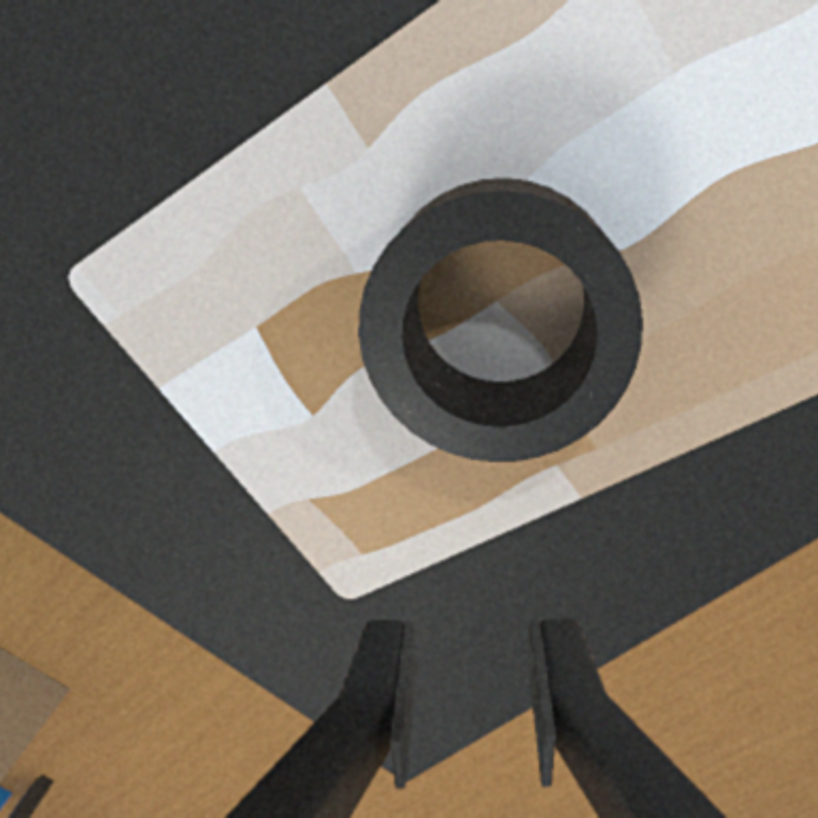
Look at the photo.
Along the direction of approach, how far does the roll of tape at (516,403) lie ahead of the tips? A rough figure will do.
The forward distance from the fingertips along the gripper's pointing direction to the roll of tape is 16 centimeters.
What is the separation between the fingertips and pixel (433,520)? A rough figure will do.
The distance from the fingertips to pixel (433,520) is 22 centimeters.
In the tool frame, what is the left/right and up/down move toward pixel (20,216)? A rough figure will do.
Along its own axes, the gripper should go toward pixel (20,216) by 20 centimeters left and 5 centimeters up.
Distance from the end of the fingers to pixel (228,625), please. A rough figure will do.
The straight-line distance between the gripper tips and pixel (228,625) is 32 centimeters.
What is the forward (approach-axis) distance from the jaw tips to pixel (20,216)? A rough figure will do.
The gripper's remaining advance to be level with pixel (20,216) is 20 centimeters.
